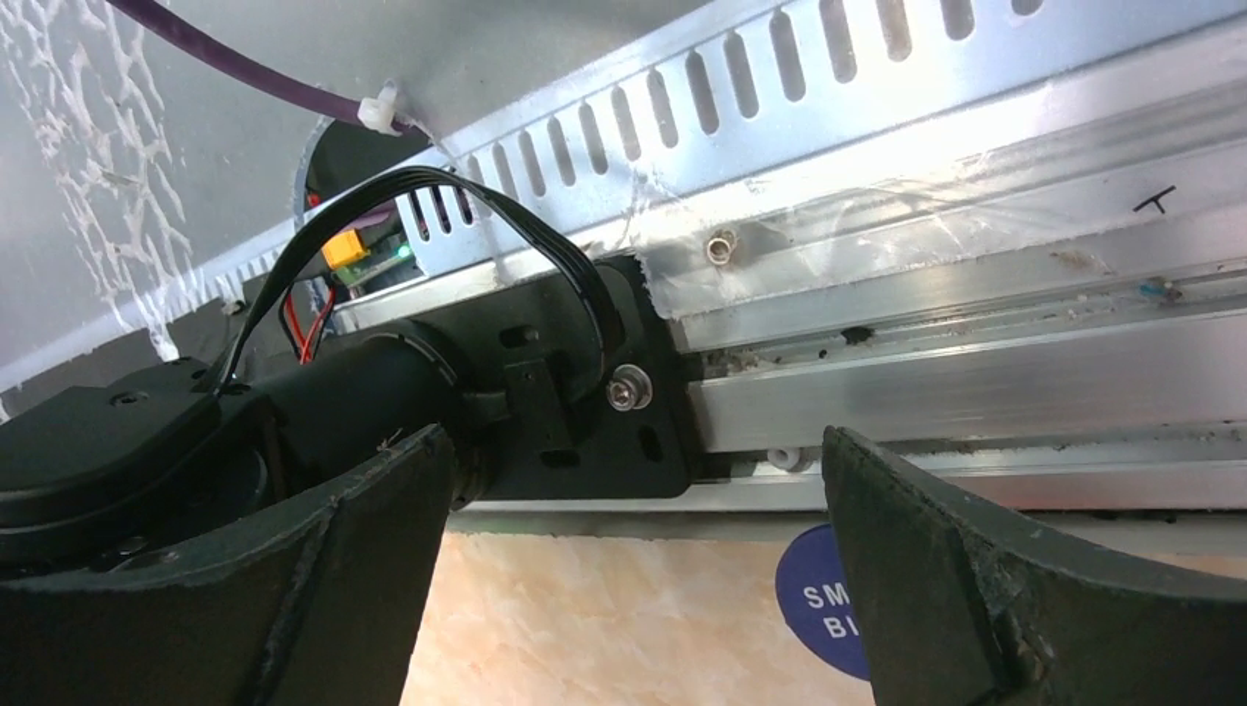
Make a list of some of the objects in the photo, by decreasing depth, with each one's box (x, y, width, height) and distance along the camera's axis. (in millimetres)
- purple cable: [107, 0, 303, 132], 186 mm
- small metal screw: [766, 447, 37, 25], 172 mm
- small metal screw: [706, 229, 31, 37], 155 mm

